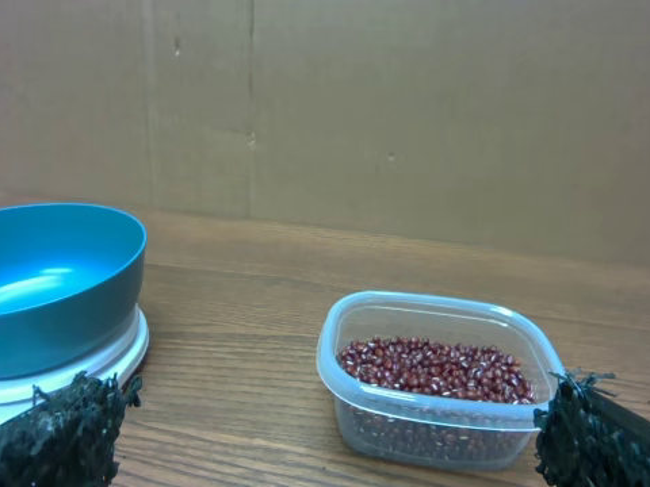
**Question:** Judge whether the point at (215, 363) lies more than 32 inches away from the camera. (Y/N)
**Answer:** N

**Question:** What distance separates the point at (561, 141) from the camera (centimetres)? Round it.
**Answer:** Its depth is about 54 centimetres.

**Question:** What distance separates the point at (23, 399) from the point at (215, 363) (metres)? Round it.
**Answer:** My estimate is 0.13 metres.

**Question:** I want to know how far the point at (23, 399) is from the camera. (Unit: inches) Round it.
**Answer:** Somewhere near 11 inches.

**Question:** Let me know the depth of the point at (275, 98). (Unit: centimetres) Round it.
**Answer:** It's roughly 58 centimetres from the lens.

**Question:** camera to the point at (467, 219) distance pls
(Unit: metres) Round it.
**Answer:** 0.61 metres, roughly.

